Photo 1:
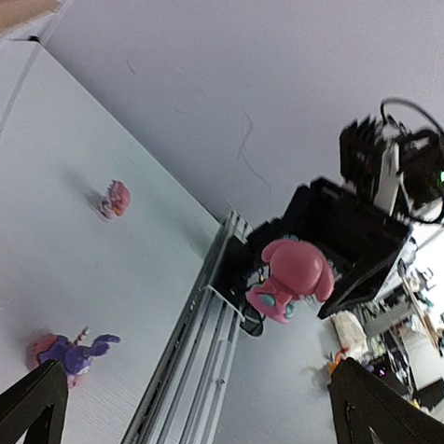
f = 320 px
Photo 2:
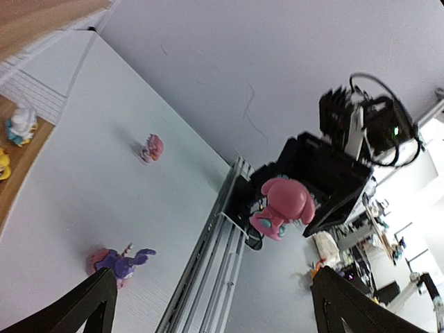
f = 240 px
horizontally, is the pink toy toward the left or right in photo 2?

right

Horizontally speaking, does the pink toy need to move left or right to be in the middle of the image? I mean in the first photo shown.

left

